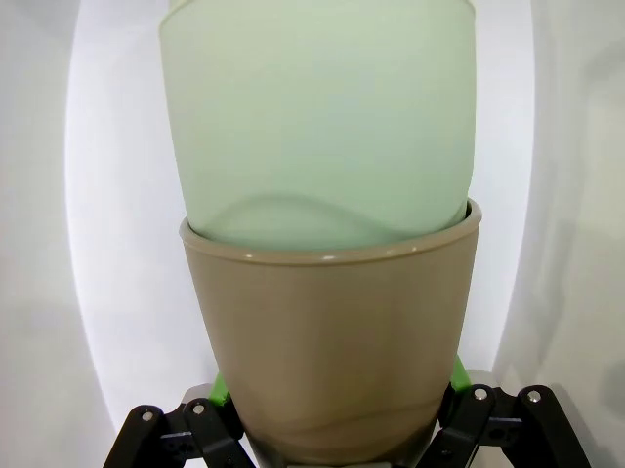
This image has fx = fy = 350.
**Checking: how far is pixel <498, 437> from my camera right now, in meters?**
0.085

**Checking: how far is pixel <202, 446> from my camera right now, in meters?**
0.080

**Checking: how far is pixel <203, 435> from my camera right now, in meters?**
0.083

